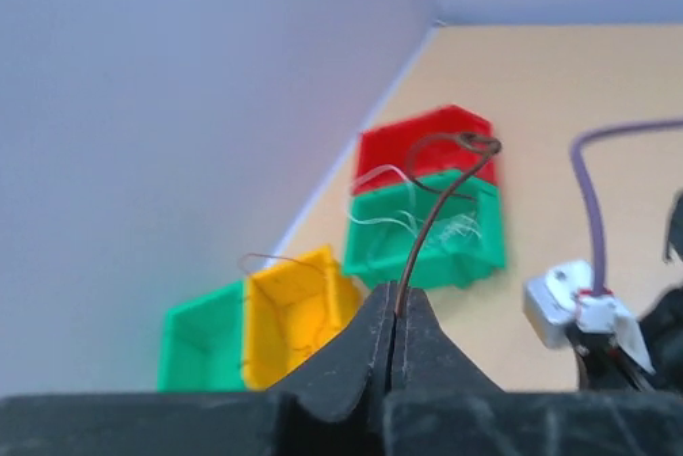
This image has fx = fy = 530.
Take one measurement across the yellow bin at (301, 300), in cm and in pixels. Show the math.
Actual size ≈ 13.4 cm
Edges: (243, 341), (343, 275)
Apparent size = √((343 − 243)² + (341 − 275)²) = 120 px
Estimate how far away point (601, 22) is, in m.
0.836
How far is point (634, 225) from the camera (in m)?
0.589
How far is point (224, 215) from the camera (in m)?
0.714
